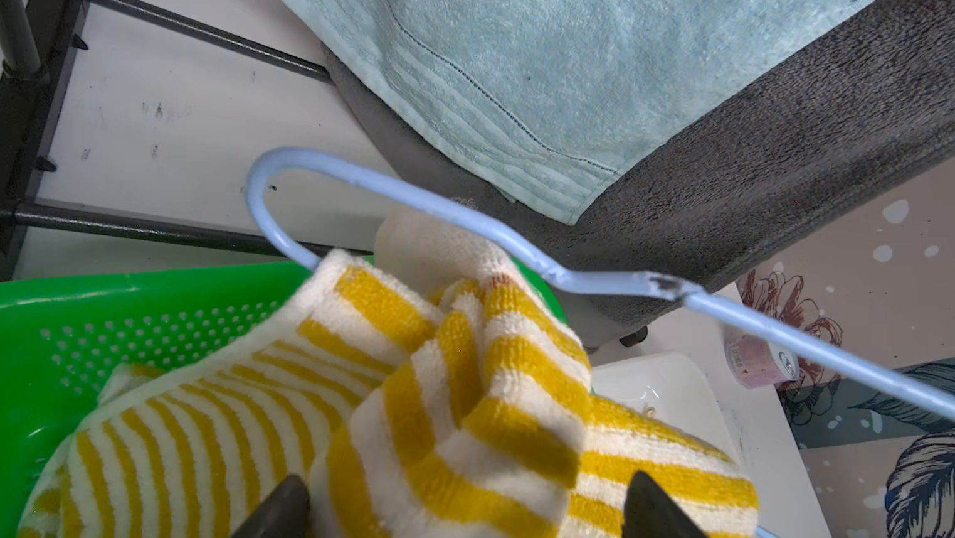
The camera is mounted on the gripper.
| the light blue towel located at <548, 18> fingertip range | 0.25 meters |
| the dark grey towel located at <949, 60> fingertip range | 0.31 meters |
